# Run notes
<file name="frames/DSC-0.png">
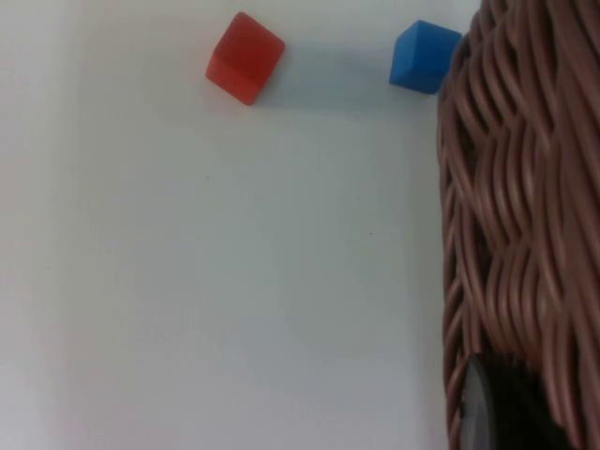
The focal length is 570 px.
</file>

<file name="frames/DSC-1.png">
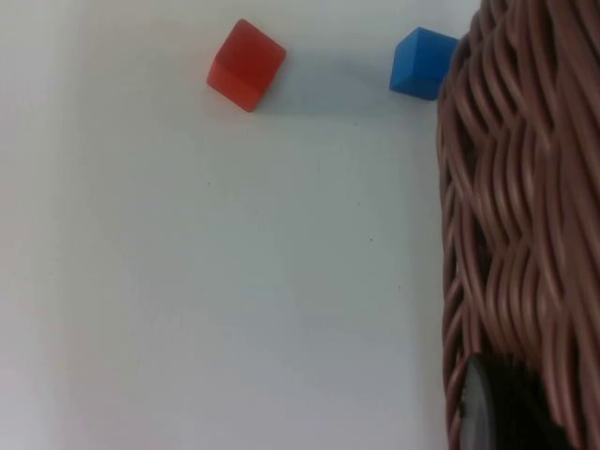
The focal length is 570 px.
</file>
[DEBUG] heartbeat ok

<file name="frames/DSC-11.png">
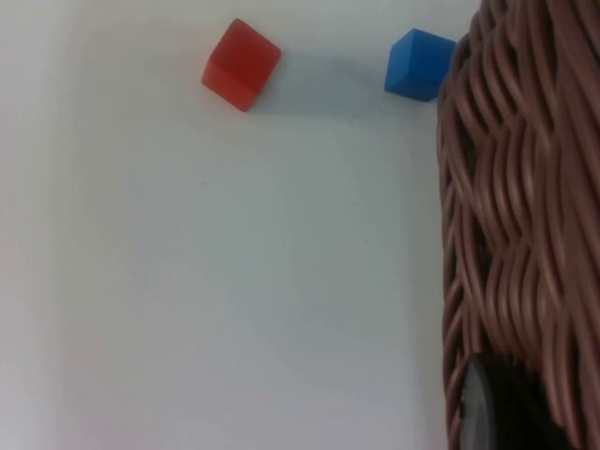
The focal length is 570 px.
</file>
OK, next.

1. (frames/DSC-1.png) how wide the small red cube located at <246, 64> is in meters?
0.030
